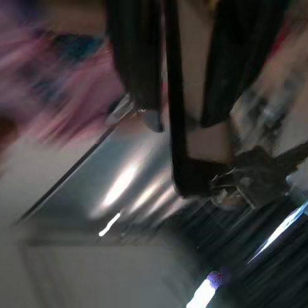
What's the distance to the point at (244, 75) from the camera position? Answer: roughly 7.2cm
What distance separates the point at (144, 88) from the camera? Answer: roughly 8.0cm
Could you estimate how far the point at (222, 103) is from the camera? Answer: roughly 8.3cm
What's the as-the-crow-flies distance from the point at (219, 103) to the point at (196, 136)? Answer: roughly 2.0cm
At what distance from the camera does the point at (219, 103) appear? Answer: roughly 8.3cm
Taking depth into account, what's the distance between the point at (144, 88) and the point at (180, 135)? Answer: roughly 2.5cm
